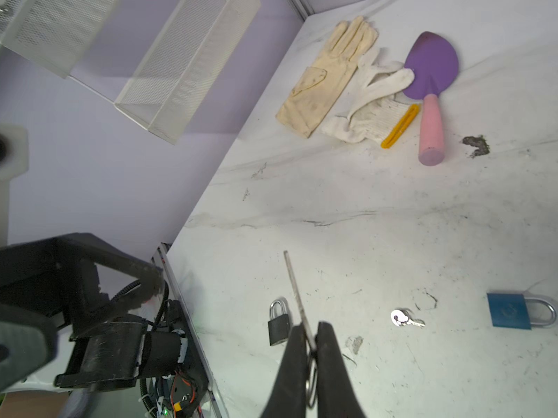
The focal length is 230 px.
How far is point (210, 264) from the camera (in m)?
0.472
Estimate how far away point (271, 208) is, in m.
0.425
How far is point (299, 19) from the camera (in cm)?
66.6
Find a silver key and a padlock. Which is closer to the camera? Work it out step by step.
Silver key: pixel (400, 318), depth ≈ 24.1 cm
Padlock: pixel (279, 321), depth ≈ 31.2 cm
Depths: 24.1 < 31.2
Closer: silver key
